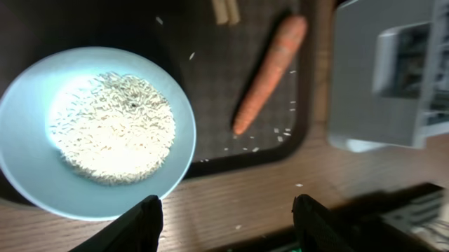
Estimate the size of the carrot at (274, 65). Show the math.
Real size: about 12.5 cm
Opposite edges: (240, 133), (299, 16)
Size in pixels = sqrt((299 - 240)^2 + (133 - 16)^2) = 131 px
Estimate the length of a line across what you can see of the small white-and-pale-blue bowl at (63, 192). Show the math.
Real size: about 11.7 cm
Opposite edges: (97, 47), (97, 220)
Size in pixels = 220 - 47 = 173 px
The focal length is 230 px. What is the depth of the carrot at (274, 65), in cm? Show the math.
Depth = focal length * real size / size in pixels = 230 * 12.5 / 131 = 21.9 cm
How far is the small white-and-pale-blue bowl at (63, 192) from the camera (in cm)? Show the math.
Depth = focal length * real size / size in pixels = 230 * 11.7 / 173 = 15.6 cm
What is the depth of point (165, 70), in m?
0.20
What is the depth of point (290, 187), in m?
0.29
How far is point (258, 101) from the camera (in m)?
0.22
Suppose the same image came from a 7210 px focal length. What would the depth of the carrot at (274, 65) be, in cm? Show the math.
Depth = focal length * real size / size in pixels = 7210 * 12.5 / 131 = 688.0 cm
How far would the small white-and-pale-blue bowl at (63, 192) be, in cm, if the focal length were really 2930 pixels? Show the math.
Depth = focal length * real size / size in pixels = 2930 * 11.7 / 173 = 198.2 cm
